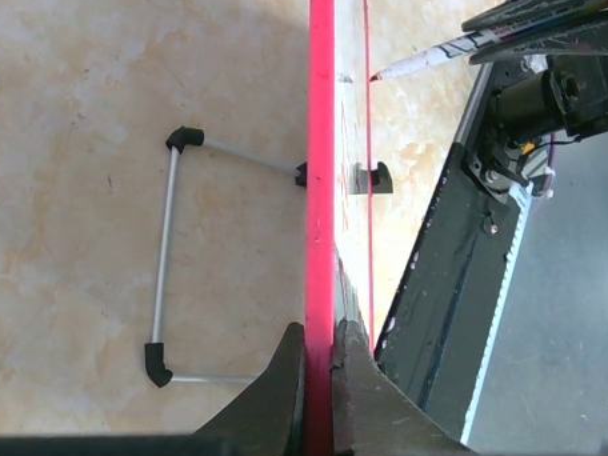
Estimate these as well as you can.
Could you check which is nearer to the camera, point (378, 442) or point (204, 235)?

Point (378, 442)

Please report the distance between the lens and point (498, 410). Measure in millimeters.

523 mm

Can you tell if point (530, 158) is closer to the camera than point (278, 16)?

No

Could you tell me how far apart point (530, 158) and point (498, 410) really are? Measure in millimeters.

275 mm

is point (287, 234) behind point (472, 3) depth-wise

No

Next, the distance between point (278, 16) and point (287, 234). Measure in millimeters.

167 mm

Any idea how far point (472, 3) is from point (378, 442)? Measure in millimeters.

646 mm

